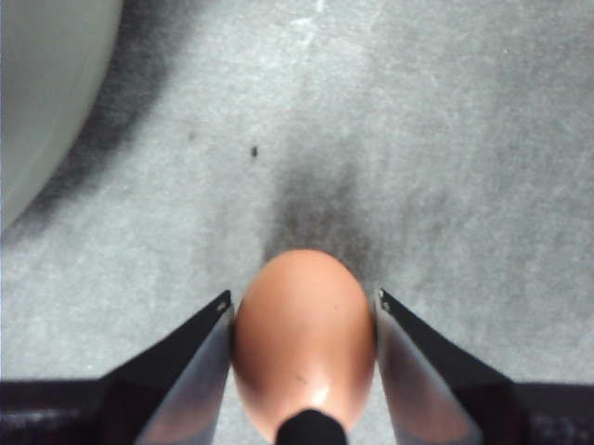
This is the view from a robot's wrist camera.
### What is the depth value of the egg located at x=305, y=344 in centimeters? Roughly is fine. Just the number.
10

### what is distance of the spot at pixel x=504, y=119 to the camera
Report lengths in centimeters. Roughly is fine. Just the number.
14

### From this vantage point, how far off is the spot at pixel x=539, y=155 in centimeters? Roughly is fine. Just the number.
14

### i need the depth for the spot at pixel x=27, y=167
Report lengths in centimeters. Roughly is fine. Just the number.
12

### closest to cam between the spot at pixel x=503, y=407 and the spot at pixel x=574, y=63?
spot at pixel x=503, y=407

### Depth to the spot at pixel x=522, y=371, please. Report lengths in centimeters. Roughly is fine. Just the number.
14

